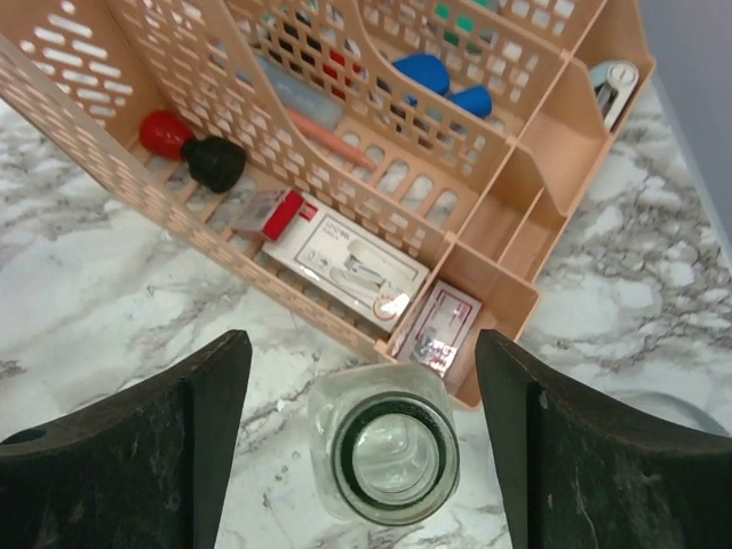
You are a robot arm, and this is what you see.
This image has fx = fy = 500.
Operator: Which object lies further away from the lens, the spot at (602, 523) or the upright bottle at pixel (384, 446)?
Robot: upright bottle at pixel (384, 446)
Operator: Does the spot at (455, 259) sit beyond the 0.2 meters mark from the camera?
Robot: yep
